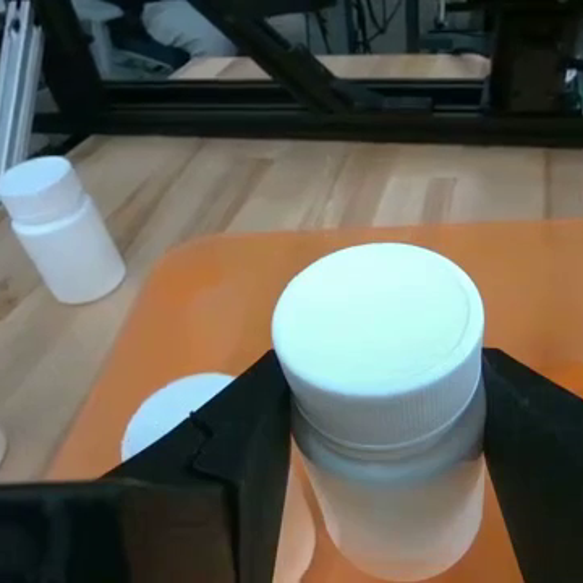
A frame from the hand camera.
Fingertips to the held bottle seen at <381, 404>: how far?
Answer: 1.7cm
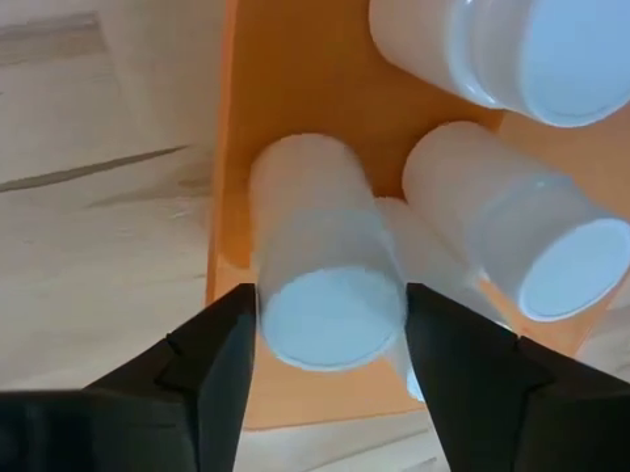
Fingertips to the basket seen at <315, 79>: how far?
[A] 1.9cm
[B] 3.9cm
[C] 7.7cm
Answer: [C] 7.7cm
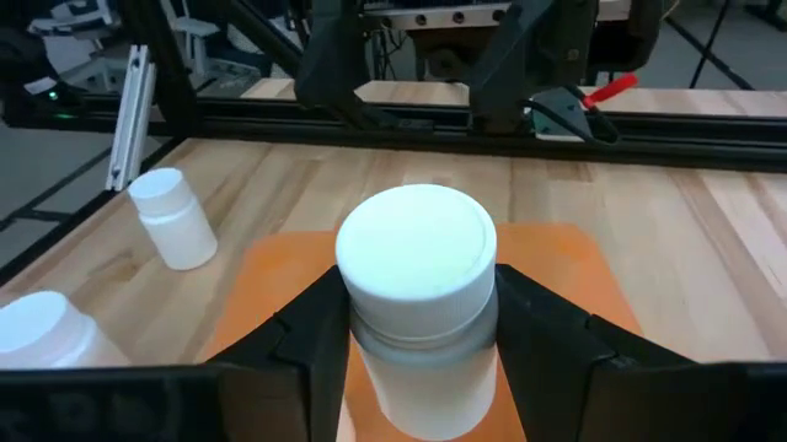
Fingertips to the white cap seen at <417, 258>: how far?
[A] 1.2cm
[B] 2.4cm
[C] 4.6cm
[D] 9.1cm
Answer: [A] 1.2cm
